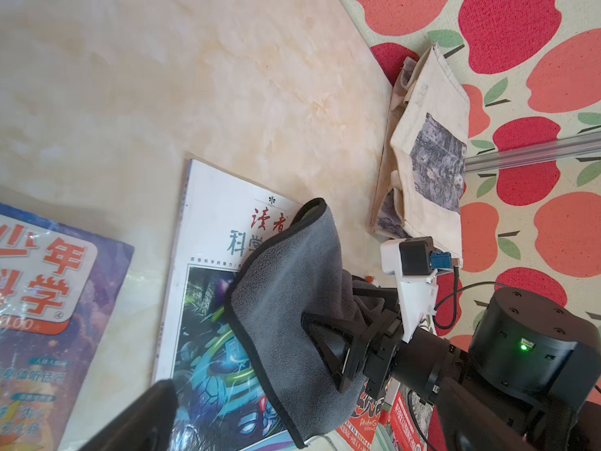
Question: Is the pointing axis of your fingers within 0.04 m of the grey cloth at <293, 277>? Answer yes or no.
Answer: No.

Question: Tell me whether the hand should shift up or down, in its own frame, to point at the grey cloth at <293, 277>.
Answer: Down.

